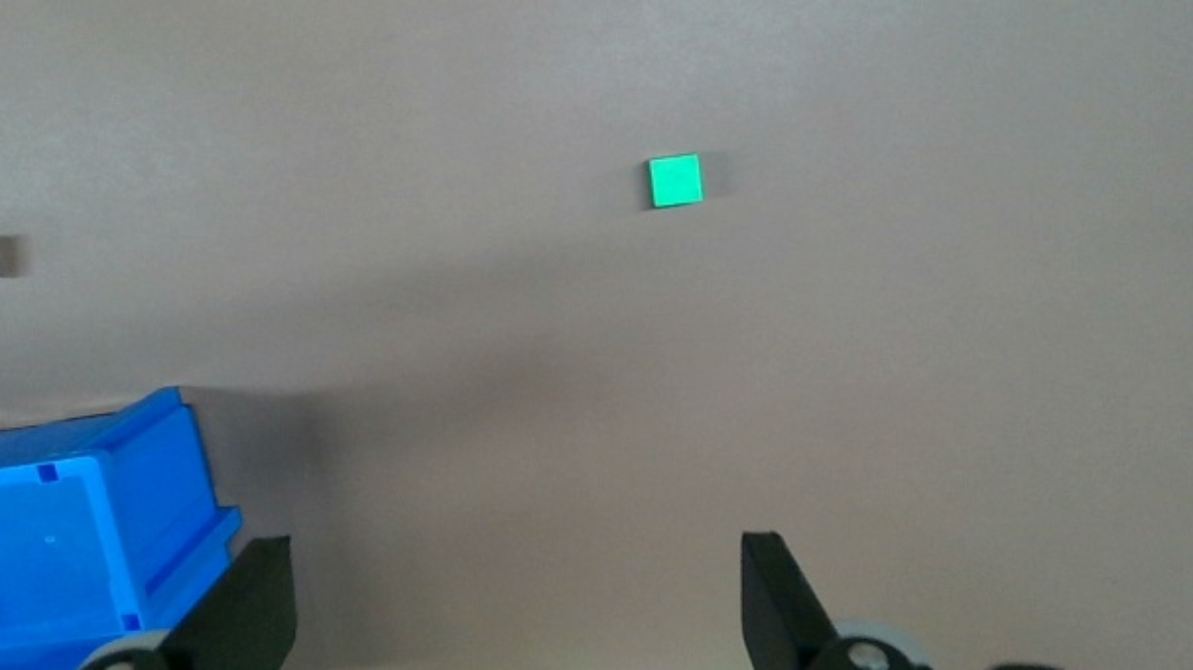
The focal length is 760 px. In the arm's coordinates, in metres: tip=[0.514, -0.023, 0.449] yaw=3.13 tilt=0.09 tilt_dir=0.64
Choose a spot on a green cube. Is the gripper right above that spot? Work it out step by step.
Green cube: pixel (676, 180)
Where the gripper would land: (587, 249)
Error right in the picture: about 0.066 m
Error up in the picture: about 0.057 m
Picture right, in the arm's axes = (cos(yaw), sin(yaw)) = (cos(3.13), sin(3.13)) = (-1.000, 0.012)
Picture up, in the arm's axes = (-sin(yaw), cos(yaw)) = (-0.012, -1.000)
Move = error right * picture right + error up * picture up = 0.066 * (-1.000, 0.012) + 0.057 * (-0.012, -1.000) = (-0.067, -0.056) m
Target = tip + move = (0.514, -0.023) + (-0.067, -0.056) = (0.447, -0.079) m
Length of the move = sqrt((-0.067)^2 + (-0.056)^2) = 0.087 m
Lined up (within 0.02 m)? 0.087 >= 0.02, so no
